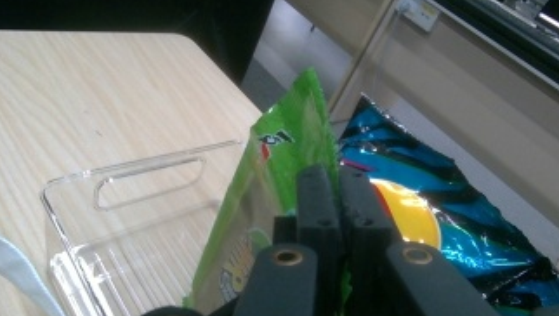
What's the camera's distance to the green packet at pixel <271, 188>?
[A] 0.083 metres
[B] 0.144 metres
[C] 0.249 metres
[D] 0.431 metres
B
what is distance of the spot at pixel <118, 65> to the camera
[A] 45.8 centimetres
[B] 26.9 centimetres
A
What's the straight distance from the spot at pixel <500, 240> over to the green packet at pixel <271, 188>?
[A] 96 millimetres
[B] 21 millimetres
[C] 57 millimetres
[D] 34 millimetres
A
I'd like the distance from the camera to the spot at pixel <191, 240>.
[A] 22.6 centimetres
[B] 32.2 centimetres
B
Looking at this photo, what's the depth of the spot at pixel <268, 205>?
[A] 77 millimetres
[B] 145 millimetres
B
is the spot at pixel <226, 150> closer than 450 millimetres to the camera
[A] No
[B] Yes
B
